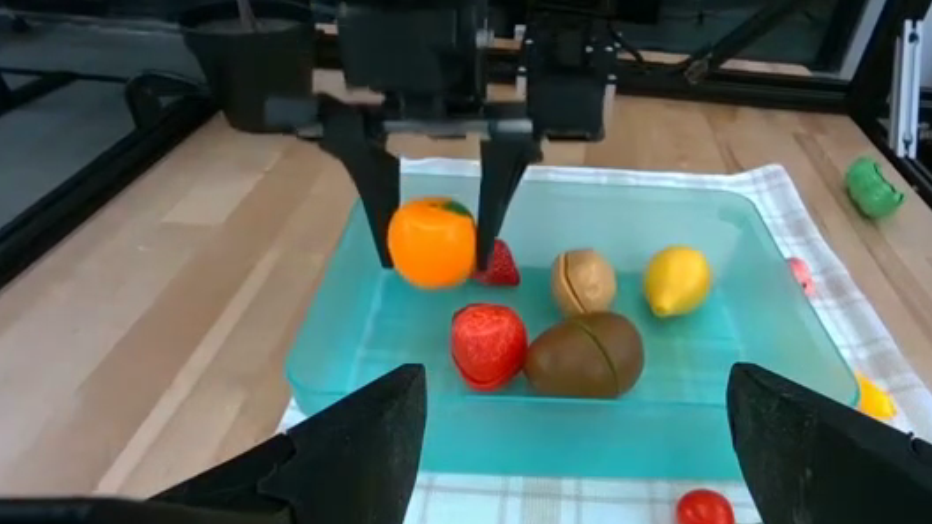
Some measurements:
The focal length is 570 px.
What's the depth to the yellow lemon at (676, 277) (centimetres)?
35.9 centimetres
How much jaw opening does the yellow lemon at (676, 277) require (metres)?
0.041 metres
